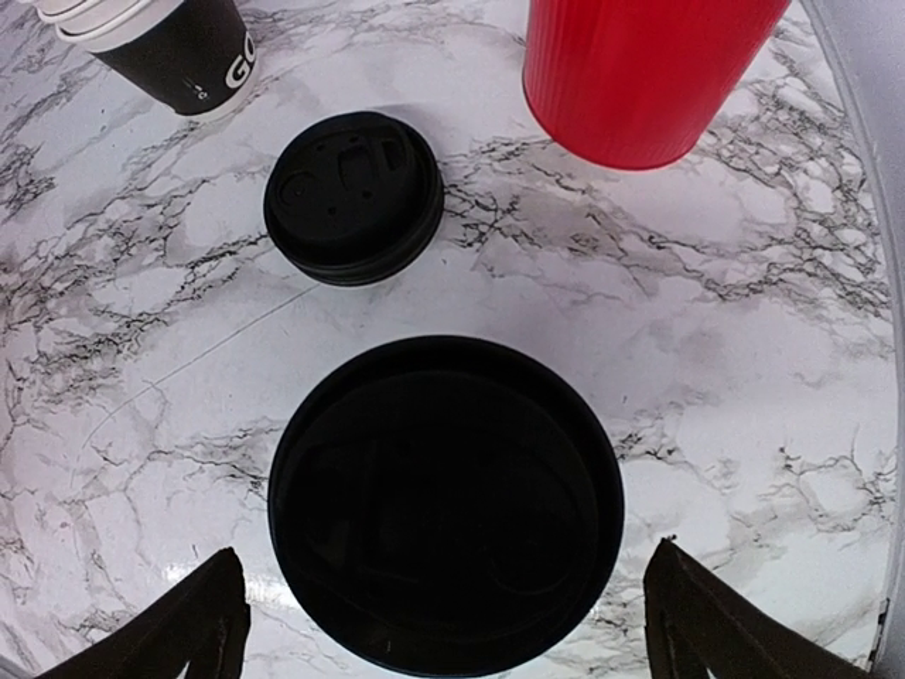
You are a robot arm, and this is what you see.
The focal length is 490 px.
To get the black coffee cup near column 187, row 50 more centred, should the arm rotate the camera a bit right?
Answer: no
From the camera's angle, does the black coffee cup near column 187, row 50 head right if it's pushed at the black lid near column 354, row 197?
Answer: yes
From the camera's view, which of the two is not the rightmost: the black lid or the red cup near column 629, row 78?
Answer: the black lid
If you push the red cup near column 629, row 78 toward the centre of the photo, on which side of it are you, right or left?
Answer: right
